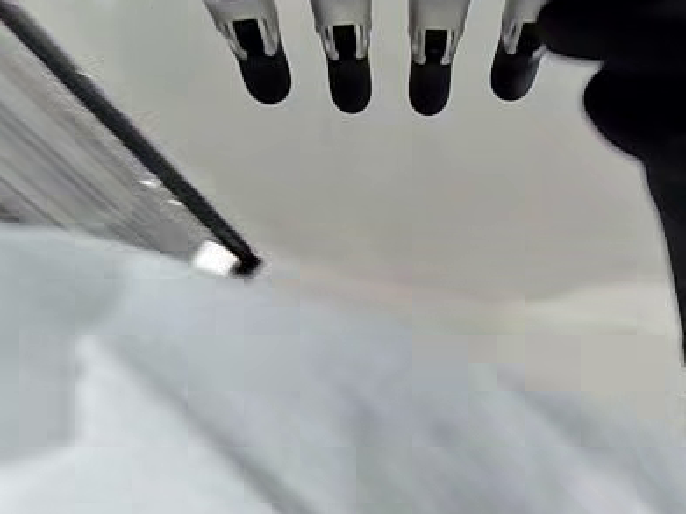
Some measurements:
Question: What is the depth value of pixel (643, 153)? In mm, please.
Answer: It's about 56 mm away.

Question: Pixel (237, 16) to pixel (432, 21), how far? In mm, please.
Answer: Around 52 mm, point to point.

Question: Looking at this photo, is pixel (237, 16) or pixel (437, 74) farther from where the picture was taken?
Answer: My answer is pixel (437, 74).

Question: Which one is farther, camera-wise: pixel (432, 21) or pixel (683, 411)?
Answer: Pixel (683, 411) is deeper.

